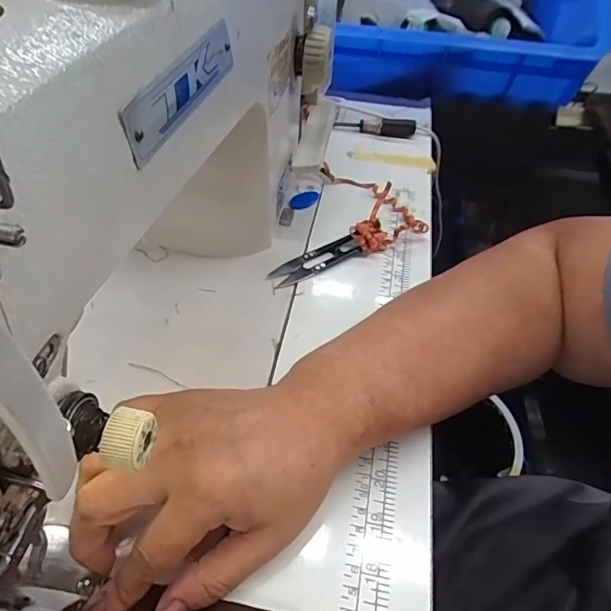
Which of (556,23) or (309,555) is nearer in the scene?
(309,555)

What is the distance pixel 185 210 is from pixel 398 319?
0.614 ft

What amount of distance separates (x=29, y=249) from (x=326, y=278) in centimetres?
27.2

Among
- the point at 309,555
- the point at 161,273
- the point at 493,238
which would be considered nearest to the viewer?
the point at 309,555

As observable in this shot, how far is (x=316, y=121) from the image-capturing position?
0.430m

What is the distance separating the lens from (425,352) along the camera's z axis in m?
0.279

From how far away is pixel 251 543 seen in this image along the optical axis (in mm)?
228

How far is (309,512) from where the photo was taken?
0.242m

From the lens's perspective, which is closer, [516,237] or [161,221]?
[516,237]

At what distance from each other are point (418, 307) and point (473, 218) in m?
0.705

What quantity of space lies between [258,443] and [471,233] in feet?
2.680

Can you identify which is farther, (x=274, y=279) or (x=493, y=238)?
(x=493, y=238)

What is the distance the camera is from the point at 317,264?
1.296 feet

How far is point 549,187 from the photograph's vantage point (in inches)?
29.82

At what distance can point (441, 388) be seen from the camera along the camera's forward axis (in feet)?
0.900

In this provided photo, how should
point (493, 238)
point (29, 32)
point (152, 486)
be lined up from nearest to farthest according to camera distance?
point (29, 32)
point (152, 486)
point (493, 238)

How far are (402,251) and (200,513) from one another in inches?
11.11

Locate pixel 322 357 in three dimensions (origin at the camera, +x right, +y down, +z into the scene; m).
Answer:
(0.010, 0.030, 0.279)

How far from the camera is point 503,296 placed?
11.92 inches

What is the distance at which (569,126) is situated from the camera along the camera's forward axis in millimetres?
606

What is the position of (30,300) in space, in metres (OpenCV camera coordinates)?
(-0.077, -0.001, 0.134)

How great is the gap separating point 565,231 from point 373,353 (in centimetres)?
16.6

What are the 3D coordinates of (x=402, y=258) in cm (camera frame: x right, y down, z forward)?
(8.3, -4.0, 41.2)
